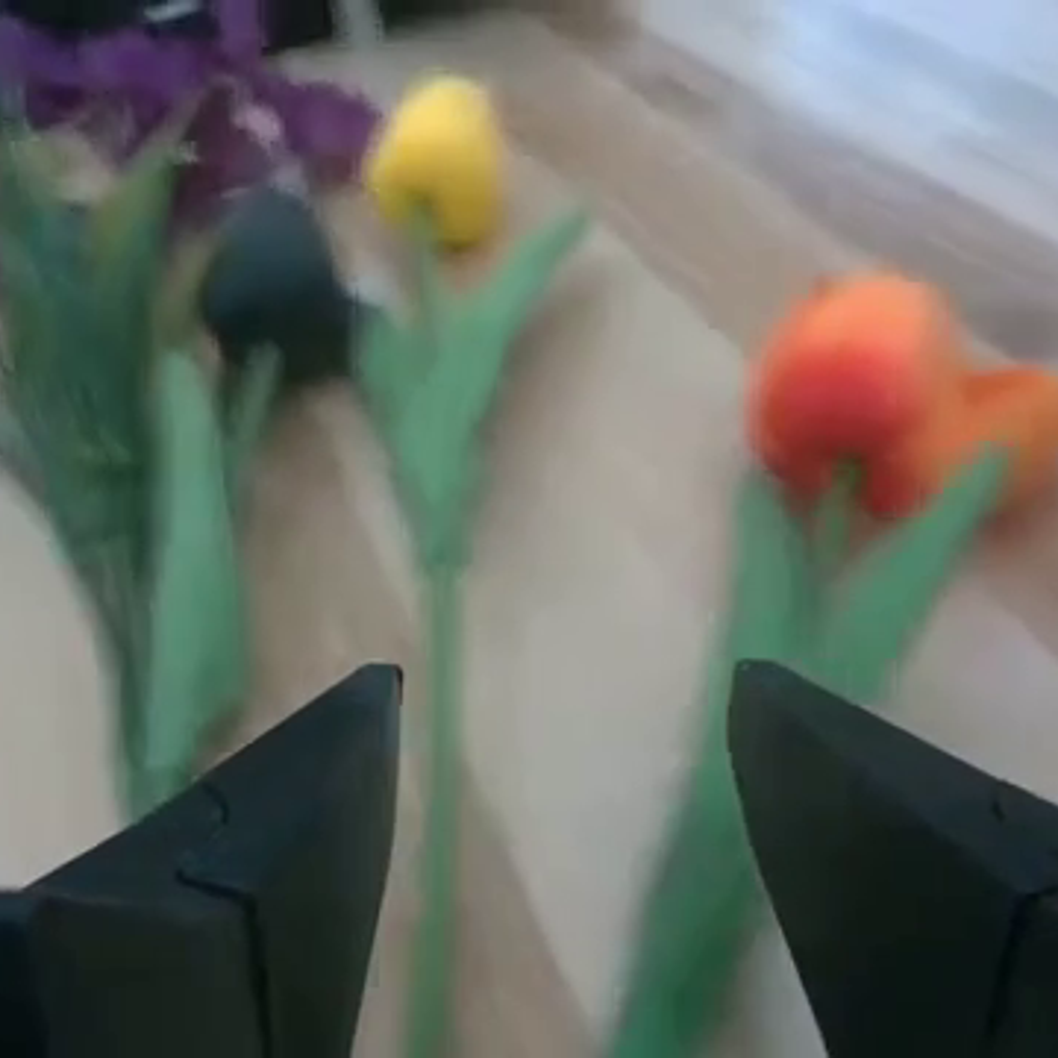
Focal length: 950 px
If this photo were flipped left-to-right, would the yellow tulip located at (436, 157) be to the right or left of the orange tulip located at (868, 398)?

Right

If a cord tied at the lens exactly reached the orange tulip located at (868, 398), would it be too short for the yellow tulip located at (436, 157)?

Yes

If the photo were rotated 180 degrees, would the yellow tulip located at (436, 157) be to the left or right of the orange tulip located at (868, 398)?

Right

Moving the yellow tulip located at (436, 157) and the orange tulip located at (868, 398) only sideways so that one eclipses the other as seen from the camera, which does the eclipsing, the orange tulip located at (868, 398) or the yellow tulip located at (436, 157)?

The orange tulip

